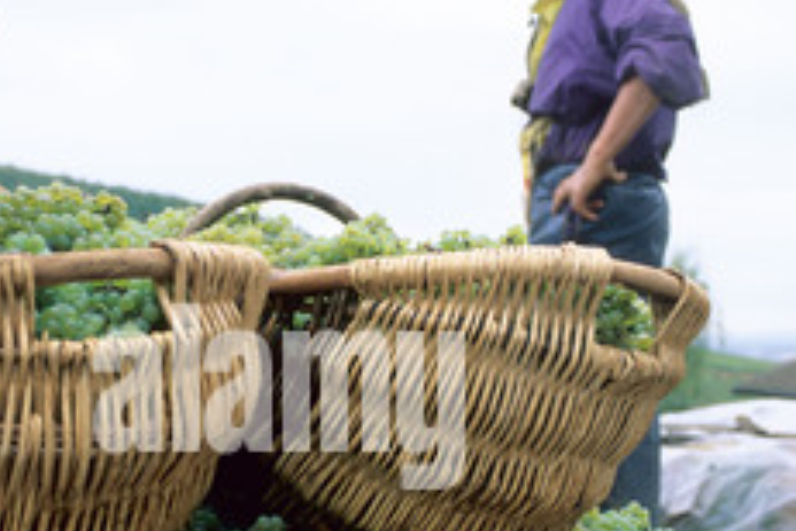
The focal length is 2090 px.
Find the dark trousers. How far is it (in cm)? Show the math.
Location: (625, 243)
Edges: (604, 187), (652, 522)
Size in the image = √((652 − 604)² + (522 − 187)²) = 338 px
Real size ≈ 73.1 cm
Distance = focal length × real size / size in the image = 2090 × 73.1 / 338 = 452.0 cm
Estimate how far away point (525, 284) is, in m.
2.95
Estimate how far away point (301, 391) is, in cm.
307.0
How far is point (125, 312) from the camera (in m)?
2.78
